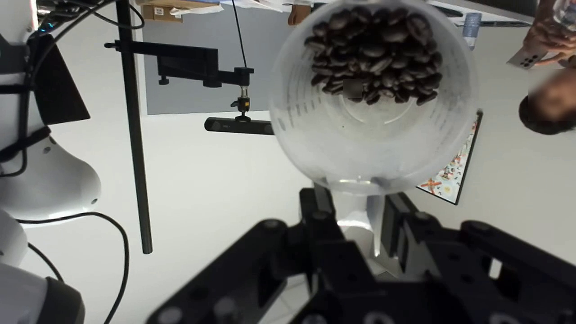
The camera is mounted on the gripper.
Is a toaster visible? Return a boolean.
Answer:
False
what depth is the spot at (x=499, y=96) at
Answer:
Estimated at 2.054 m.
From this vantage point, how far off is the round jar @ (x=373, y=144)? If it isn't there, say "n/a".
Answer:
Roughly 0.195 m from the viewpoint.
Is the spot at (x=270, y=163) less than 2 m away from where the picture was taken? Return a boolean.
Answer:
False
